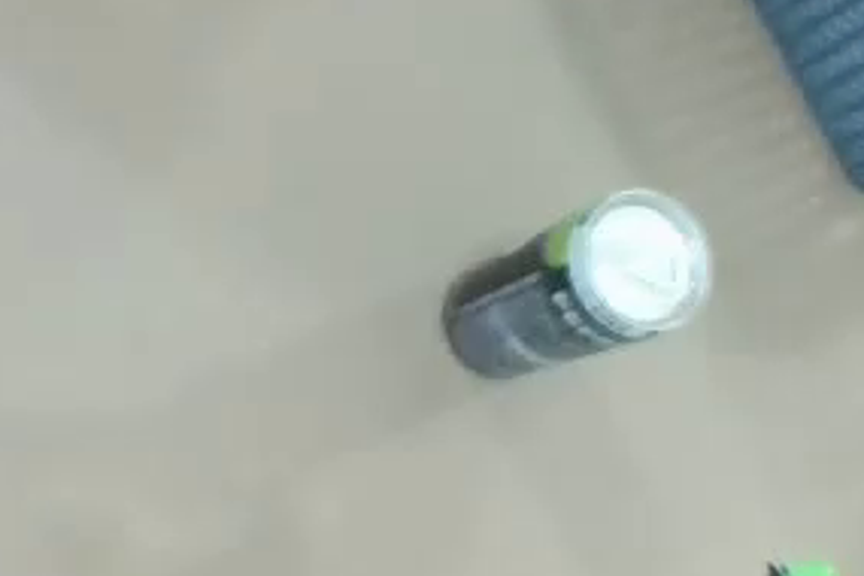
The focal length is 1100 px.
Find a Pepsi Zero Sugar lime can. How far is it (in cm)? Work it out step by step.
Pixel: (619, 271)
Opposite edges: (554, 226), (598, 349)
Span in the image = √((598 − 554)² + (349 − 226)²) = 131 px
Physical span ≈ 5.1 cm
Distance = focal length × physical span / span in the image = 1100 × 5.1 / 131 = 42.8 cm
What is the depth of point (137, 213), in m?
0.47
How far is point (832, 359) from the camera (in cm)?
59.4
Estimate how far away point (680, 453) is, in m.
0.55
